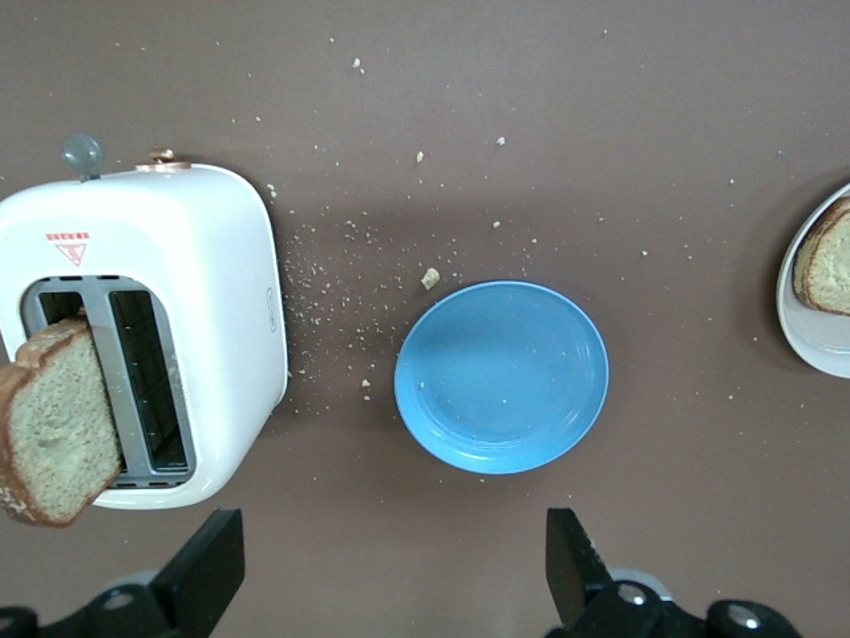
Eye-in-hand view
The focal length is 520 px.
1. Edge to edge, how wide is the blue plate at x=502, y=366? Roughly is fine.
20 centimeters.
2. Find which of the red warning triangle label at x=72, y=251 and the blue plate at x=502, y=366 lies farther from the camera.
The blue plate.
